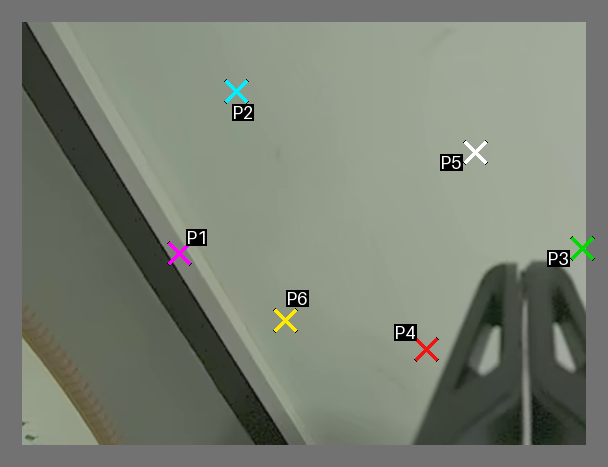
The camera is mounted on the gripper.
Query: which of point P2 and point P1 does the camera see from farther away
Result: Point P1, it's more distant.
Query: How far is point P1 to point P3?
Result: Somewhere around 15.6 inches.
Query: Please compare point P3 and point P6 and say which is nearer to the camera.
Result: Point P3 sits closer.
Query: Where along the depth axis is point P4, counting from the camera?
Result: Maybe 28.7 inches.
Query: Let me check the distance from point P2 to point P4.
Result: It's about 12.8 inches.
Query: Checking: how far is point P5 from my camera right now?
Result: About 22.9 inches.
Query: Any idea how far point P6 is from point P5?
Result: 11.7 inches or so.
